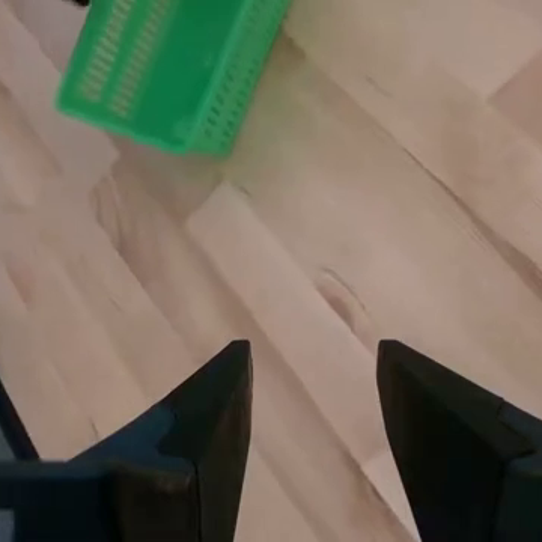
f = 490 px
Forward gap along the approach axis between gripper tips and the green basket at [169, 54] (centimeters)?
About 27.9 centimeters, forward only.
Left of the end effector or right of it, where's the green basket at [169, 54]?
I'd say left.
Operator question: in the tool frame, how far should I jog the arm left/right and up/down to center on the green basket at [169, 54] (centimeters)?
Go 8.5 centimeters left and 8.1 centimeters up.
